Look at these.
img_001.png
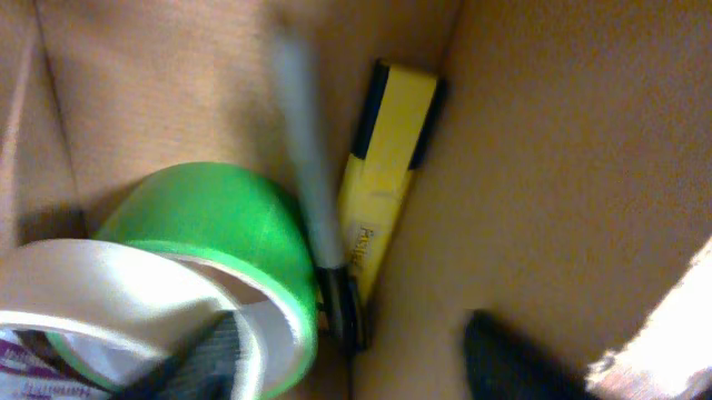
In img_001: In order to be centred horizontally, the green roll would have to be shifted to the right.
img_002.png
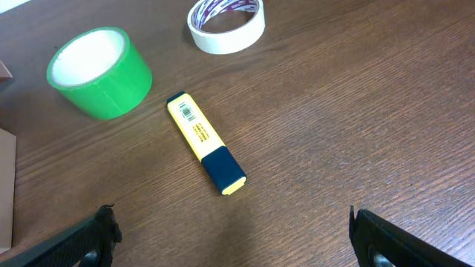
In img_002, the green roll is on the left.
